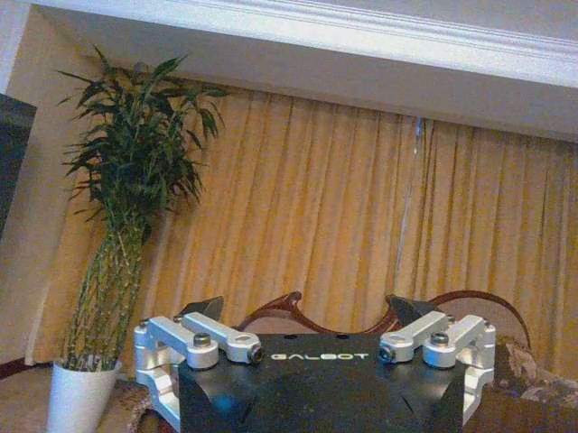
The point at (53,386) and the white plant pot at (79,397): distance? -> about 0.14 metres
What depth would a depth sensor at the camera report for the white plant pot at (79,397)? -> about 1.77 metres
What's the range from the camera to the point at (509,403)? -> about 0.80 metres
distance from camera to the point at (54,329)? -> about 2.54 metres
